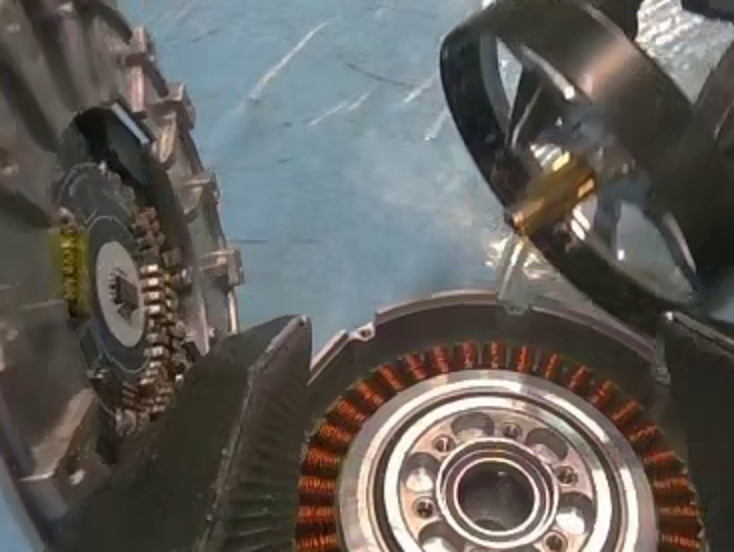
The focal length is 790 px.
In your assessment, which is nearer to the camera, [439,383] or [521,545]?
[521,545]

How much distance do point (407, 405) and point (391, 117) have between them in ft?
0.460

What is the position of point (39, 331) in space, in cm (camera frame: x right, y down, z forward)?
(-3.6, 0.6, 8.9)

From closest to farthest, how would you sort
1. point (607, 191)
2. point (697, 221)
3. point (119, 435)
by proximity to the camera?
point (119, 435) < point (697, 221) < point (607, 191)

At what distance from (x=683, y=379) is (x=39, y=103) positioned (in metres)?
0.085

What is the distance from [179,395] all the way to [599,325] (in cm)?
11.4

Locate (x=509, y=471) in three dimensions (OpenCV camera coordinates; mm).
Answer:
(28, 39, 154)

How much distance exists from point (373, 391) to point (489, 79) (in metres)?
0.075

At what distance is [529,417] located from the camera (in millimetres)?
161

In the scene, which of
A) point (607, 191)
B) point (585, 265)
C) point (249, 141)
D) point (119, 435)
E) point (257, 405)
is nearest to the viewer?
point (257, 405)

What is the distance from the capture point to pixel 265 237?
24.0cm

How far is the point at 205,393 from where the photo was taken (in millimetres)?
81

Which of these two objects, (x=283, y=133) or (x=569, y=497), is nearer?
(x=569, y=497)

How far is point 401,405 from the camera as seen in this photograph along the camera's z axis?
16.4cm

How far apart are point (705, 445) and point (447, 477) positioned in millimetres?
72

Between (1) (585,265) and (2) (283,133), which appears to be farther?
(2) (283,133)

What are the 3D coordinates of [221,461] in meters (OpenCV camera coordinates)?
(-0.013, 0.016, 0.070)

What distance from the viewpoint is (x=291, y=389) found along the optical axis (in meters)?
0.095

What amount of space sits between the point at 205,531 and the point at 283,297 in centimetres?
15.9

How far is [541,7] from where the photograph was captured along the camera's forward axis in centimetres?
14.3

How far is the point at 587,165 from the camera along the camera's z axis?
0.157 meters

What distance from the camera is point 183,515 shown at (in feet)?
0.215

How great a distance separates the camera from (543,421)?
0.526ft
